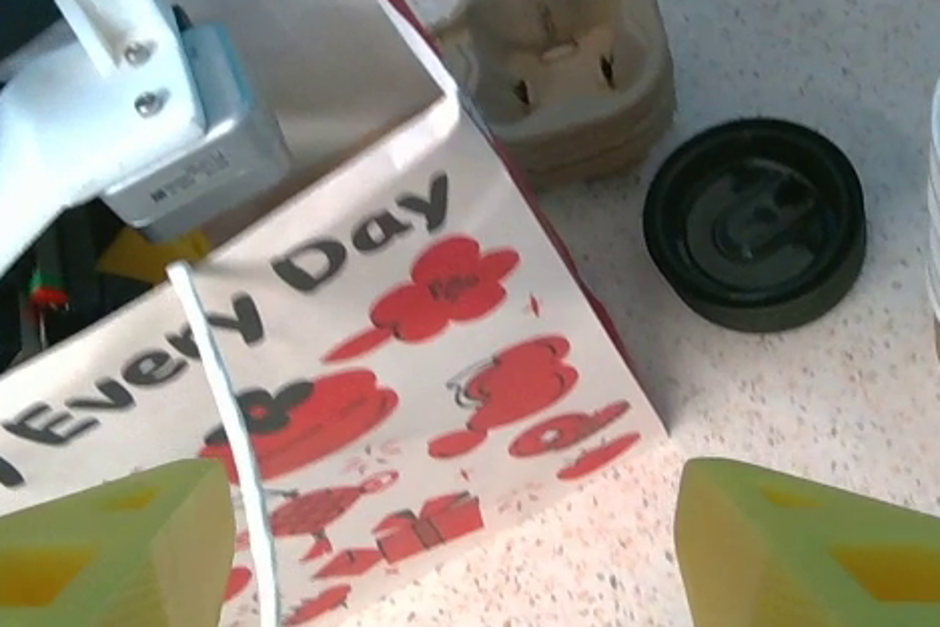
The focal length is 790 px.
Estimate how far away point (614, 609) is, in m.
0.334
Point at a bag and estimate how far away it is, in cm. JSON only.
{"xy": [399, 299], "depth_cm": 19.6}
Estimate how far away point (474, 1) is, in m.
0.403
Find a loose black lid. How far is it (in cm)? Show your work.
Pixel: (754, 219)
Edge pixels: (644, 234), (864, 218)
Size in the image = √((864 − 644)² + (234 − 218)²) = 221 px
Physical size ≈ 8.8 cm
Distance = focal length × physical size ÷ size in the image = 790 × 8.8 ÷ 221 = 31.5 cm
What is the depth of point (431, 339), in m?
0.217
